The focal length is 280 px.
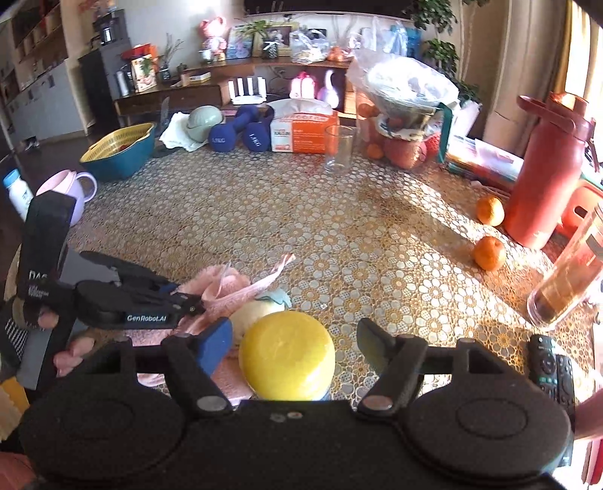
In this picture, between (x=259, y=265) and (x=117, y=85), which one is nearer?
(x=259, y=265)

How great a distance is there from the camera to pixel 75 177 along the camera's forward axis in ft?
1.318

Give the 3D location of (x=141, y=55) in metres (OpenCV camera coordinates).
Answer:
(-1.376, -1.793, 1.725)

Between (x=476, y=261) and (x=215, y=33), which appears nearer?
(x=476, y=261)

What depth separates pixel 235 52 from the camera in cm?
166.5

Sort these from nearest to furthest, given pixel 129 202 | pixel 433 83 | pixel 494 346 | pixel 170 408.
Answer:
pixel 170 408 → pixel 494 346 → pixel 433 83 → pixel 129 202

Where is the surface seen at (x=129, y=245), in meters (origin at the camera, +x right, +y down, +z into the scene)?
(-0.263, -0.019, 0.388)

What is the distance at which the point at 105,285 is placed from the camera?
0.180 meters

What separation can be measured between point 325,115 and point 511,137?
1.422 m

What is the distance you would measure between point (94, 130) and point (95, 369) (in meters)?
3.420

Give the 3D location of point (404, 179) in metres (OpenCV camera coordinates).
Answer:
(0.201, -0.145, 0.481)

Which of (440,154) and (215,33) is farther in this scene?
(215,33)

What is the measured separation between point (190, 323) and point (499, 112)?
1.828 m

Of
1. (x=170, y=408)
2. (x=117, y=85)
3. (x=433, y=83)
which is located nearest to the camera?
(x=170, y=408)

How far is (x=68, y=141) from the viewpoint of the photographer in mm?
2371

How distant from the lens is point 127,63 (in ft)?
5.818

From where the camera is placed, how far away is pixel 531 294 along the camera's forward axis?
0.285 metres

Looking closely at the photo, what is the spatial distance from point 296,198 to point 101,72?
2.728m

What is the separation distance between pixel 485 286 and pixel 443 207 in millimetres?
165

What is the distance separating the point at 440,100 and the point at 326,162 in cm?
24.7

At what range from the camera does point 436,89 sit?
0.402m

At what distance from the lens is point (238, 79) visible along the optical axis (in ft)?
5.557

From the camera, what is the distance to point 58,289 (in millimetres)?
138
